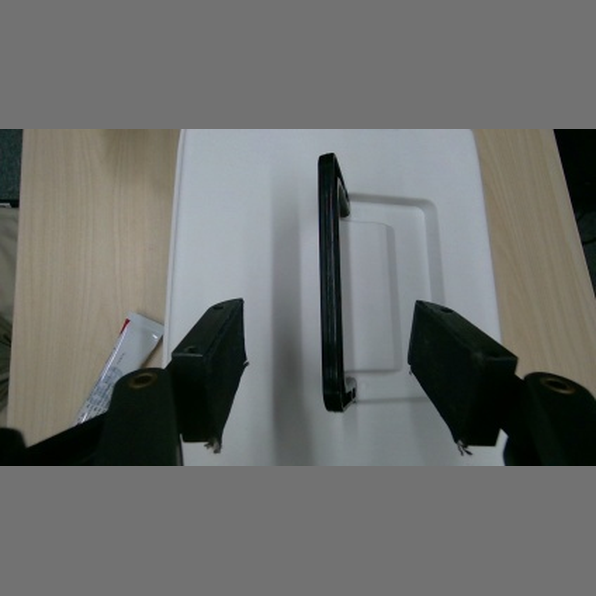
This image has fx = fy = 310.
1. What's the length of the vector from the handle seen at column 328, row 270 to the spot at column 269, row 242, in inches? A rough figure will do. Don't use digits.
two inches
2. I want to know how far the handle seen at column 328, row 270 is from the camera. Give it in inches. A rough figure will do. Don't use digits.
five inches
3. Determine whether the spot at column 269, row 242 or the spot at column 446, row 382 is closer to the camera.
the spot at column 446, row 382
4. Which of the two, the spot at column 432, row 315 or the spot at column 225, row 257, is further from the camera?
the spot at column 225, row 257
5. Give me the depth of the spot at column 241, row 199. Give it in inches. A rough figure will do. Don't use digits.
six inches
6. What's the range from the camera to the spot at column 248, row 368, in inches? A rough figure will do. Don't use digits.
six inches
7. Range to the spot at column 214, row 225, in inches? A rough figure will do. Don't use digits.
six inches
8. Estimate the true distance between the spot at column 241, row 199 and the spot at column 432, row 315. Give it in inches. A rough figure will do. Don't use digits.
four inches
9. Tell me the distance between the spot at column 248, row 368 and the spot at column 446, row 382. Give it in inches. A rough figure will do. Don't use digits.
four inches
